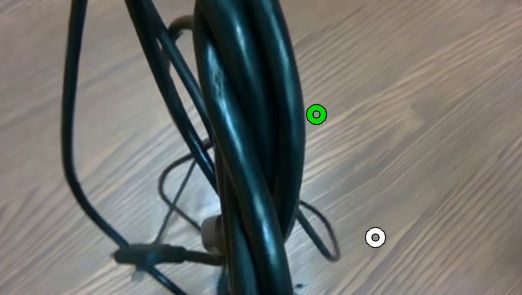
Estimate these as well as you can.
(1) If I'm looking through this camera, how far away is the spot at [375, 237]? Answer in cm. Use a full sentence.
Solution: Measured from the camera, the spot at [375, 237] is 49.8 centimeters away.
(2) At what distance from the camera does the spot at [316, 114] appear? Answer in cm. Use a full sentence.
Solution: The depth of the spot at [316, 114] is 54.7 centimeters.
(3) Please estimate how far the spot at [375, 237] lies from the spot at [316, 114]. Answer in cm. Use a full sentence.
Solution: Measured point to point, the spot at [375, 237] and the spot at [316, 114] are 17.5 centimeters apart.
